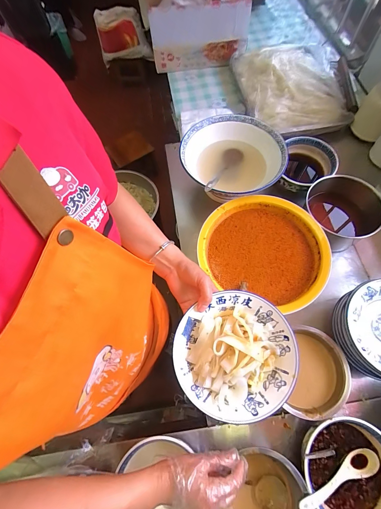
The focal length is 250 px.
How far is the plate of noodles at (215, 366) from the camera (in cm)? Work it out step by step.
Edge pixels: (235, 290), (235, 424)
Real size ≈ 22.2 cm
Size in pixels = 424 - 290 = 134 px
Depth = focal length × real size / size in pixels = 250 × 22.2 / 134 = 41.4 cm
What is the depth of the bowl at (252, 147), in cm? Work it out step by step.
Edge pixels: (179, 157), (287, 157)
Real size ≈ 32.3 cm
Size in pixels = 287 - 179 = 108 px
Depth = focal length × real size / size in pixels = 250 × 32.3 / 108 = 74.8 cm
